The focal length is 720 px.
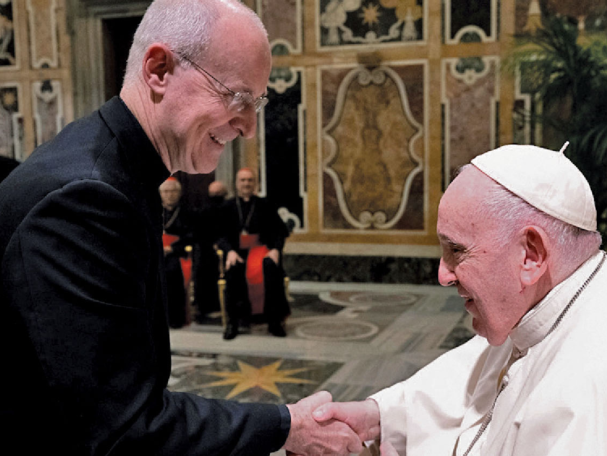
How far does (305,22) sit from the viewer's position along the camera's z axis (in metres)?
8.64

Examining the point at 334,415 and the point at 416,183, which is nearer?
the point at 334,415

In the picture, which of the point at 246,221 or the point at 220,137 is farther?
the point at 246,221

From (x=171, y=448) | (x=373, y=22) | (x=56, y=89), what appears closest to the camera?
(x=171, y=448)

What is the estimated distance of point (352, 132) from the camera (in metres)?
8.62

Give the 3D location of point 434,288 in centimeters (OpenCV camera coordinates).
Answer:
(147, 68, 806)

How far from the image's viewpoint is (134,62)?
165 centimetres

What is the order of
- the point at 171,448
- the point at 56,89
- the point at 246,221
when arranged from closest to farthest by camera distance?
the point at 171,448 → the point at 246,221 → the point at 56,89

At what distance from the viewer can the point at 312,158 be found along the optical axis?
8.76m

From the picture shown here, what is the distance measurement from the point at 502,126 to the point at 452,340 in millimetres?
3055

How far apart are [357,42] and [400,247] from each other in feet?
8.02

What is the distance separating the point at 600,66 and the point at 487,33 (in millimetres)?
2346

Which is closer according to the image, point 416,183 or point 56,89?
point 416,183

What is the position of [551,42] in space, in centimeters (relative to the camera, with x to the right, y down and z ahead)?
(205, -153, 584)

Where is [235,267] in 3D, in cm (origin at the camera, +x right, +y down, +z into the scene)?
(-61, 36, 670)

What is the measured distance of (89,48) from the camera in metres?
9.65

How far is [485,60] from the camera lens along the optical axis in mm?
7963

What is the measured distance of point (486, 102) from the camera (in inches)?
316

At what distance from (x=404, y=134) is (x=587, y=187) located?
6.91 m

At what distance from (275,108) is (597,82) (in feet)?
13.6

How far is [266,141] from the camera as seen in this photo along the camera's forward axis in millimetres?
8883

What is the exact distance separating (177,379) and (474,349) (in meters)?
3.41

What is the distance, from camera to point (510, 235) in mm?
1541
